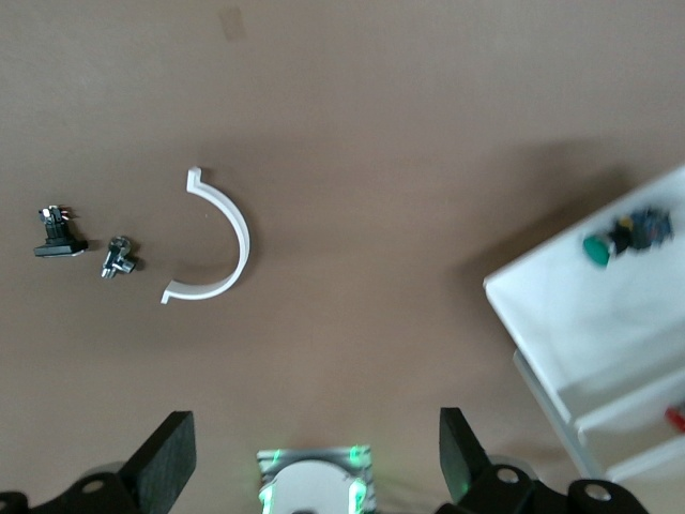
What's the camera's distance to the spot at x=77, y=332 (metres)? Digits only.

0.612

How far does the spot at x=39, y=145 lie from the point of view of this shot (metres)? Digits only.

0.496

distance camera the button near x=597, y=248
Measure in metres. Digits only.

0.457

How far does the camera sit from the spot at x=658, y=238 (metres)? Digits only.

0.441

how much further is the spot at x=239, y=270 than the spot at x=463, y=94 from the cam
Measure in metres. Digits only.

0.085

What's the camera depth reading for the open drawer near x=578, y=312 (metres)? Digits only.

0.514

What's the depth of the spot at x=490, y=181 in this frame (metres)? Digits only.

0.508

